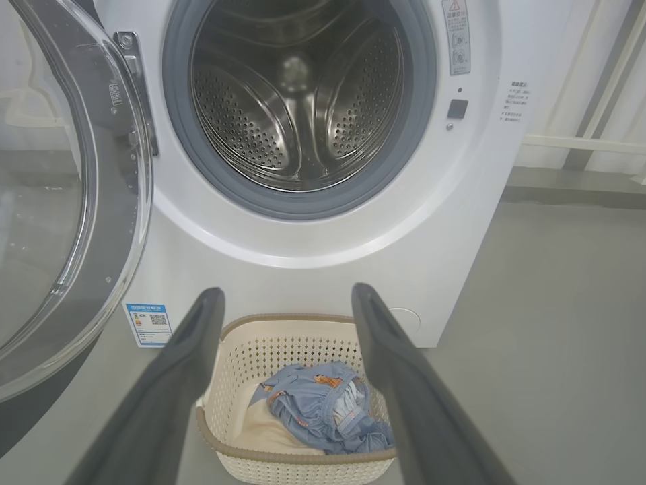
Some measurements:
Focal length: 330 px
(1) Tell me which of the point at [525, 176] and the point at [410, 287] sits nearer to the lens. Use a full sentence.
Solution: The nearer to the camera, of the point at [525, 176] and the point at [410, 287], is the point at [410, 287].
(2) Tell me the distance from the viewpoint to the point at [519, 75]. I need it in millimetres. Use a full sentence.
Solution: The camera sees the point at [519, 75] at a depth of 383 mm.
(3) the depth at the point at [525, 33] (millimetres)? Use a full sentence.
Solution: The distance from the camera to the point at [525, 33] is 359 mm.
